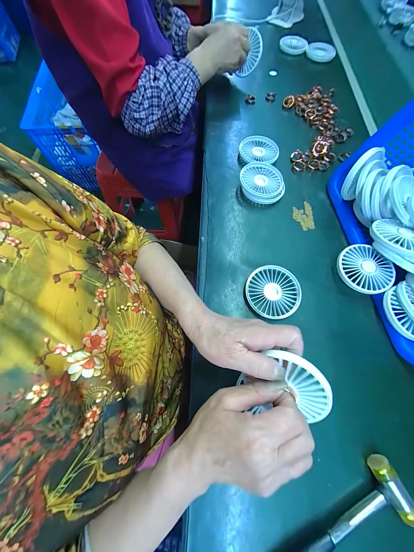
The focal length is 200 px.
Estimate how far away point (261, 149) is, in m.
0.46
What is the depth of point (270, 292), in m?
0.33
